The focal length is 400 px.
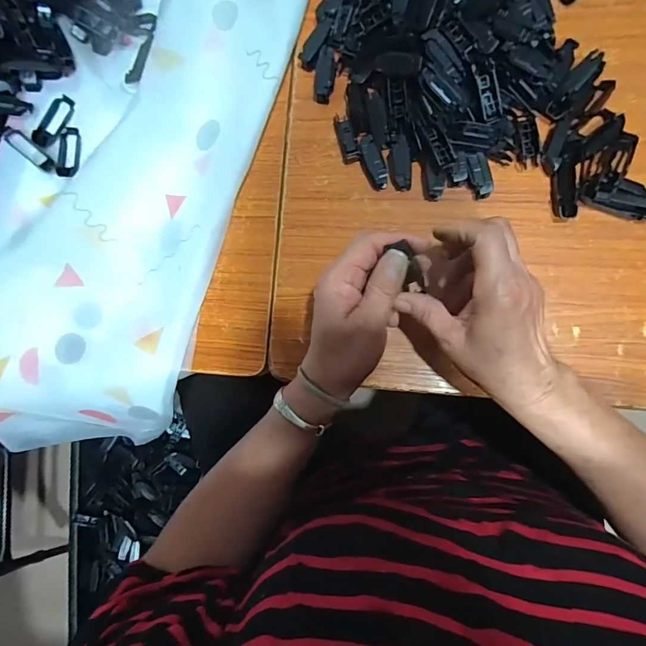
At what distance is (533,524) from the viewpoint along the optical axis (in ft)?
0.789

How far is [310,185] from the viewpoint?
39.5 centimetres

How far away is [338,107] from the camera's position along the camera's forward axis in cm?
39.5

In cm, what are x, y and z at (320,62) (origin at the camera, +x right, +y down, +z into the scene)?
(-0.1, -25.1, 38.7)

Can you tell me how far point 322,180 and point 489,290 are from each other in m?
0.212

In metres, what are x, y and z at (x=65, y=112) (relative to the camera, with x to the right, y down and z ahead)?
(-0.263, -0.216, 0.424)

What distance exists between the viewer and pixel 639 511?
0.254m

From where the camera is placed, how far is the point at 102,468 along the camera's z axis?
73.3cm

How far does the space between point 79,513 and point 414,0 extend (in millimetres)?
879

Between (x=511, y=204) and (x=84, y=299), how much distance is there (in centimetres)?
42.8

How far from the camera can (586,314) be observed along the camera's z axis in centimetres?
33.7

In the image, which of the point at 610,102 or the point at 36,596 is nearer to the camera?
the point at 610,102

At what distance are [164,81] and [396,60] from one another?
22.5 centimetres

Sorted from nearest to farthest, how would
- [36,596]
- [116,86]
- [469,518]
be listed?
1. [469,518]
2. [116,86]
3. [36,596]

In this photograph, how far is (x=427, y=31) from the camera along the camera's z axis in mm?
340

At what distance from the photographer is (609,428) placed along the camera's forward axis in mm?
261

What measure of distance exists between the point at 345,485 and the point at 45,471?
1016 millimetres

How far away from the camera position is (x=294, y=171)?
1.309ft

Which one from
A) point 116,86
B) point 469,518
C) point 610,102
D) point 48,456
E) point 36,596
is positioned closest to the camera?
point 469,518

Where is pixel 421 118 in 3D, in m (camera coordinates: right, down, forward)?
(0.089, -0.184, 0.356)

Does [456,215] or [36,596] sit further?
[36,596]

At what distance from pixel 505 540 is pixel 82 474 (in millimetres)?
733

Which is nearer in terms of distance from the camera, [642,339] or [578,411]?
[578,411]
